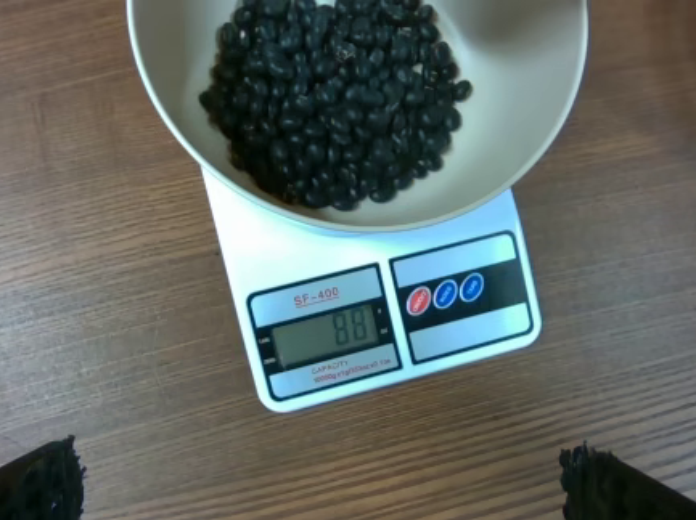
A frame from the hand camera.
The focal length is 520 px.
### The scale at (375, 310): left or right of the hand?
Right

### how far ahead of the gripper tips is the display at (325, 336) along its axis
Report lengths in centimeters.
15.3 cm

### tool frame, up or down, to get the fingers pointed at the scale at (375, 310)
Down

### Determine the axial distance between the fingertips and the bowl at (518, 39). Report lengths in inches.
7.2 in

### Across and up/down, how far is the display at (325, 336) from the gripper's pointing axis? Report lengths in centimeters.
Left 0.5 cm and down 6.3 cm

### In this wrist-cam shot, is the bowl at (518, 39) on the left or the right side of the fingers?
Right

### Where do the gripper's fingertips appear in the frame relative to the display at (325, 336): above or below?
Below

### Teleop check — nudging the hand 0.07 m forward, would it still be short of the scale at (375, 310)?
Yep

